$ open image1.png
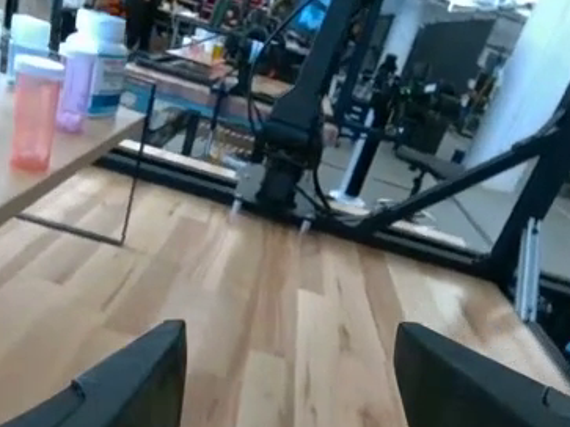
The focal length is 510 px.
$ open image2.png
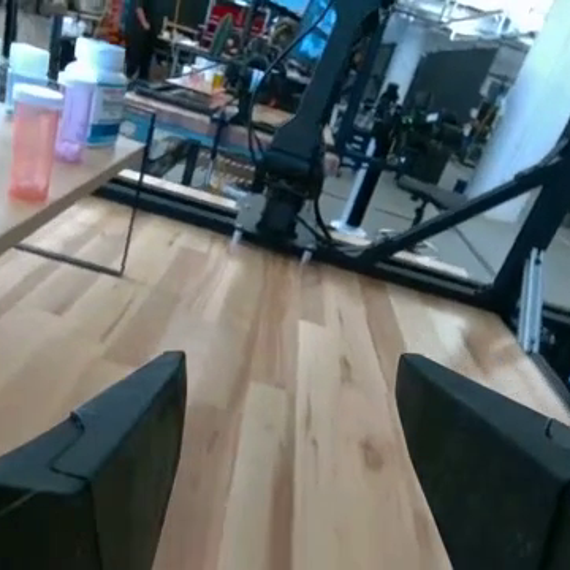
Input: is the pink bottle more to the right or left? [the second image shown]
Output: left
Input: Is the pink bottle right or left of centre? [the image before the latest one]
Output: left
